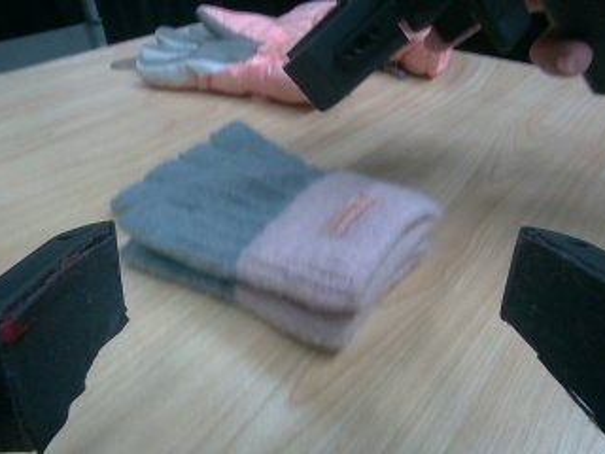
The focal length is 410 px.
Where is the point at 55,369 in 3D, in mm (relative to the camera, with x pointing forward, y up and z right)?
(65, -24, -41)

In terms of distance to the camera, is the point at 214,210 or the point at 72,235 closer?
the point at 72,235

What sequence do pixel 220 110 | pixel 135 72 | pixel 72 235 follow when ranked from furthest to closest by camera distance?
pixel 135 72 → pixel 220 110 → pixel 72 235

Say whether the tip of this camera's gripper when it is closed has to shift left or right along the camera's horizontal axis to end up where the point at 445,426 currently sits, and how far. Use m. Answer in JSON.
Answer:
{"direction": "right", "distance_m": 0.046}

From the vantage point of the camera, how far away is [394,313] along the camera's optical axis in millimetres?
177

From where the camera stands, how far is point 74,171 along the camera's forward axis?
0.264 metres

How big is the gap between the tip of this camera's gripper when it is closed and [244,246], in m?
0.060

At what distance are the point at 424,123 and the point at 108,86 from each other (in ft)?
0.971

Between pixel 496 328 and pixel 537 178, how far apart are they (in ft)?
0.432

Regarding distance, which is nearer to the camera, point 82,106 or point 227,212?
point 227,212

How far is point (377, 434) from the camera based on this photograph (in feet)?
0.448

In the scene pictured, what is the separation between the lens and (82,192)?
244 mm

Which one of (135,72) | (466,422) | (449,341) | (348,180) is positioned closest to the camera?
(466,422)

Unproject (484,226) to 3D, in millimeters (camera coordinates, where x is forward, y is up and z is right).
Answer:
(224, 1, 96)

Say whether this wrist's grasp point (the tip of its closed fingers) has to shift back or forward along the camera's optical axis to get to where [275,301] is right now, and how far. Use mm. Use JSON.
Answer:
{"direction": "forward", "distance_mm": 50}

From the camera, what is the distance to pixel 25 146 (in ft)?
0.954

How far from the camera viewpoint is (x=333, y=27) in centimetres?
14.5

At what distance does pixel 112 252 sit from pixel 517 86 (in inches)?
15.94

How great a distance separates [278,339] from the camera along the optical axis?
16.5 centimetres

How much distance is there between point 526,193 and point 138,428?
9.21 inches

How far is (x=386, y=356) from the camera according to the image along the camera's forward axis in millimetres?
160

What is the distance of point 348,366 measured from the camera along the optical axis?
0.156 meters

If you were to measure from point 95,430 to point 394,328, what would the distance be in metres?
0.117

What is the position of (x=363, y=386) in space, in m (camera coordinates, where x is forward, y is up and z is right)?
(0.150, -0.058, 0.022)

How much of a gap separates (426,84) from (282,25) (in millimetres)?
145

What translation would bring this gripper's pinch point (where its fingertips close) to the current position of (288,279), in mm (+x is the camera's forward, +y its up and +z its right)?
(40, -12, -7)

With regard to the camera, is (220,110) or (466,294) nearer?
(466,294)
